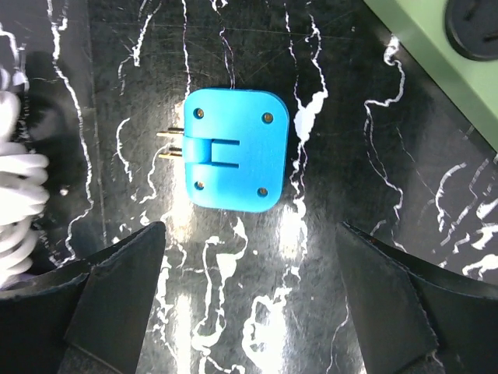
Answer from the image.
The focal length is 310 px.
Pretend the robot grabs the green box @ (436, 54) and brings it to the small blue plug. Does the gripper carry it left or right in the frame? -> left
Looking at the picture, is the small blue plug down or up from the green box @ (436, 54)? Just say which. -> down
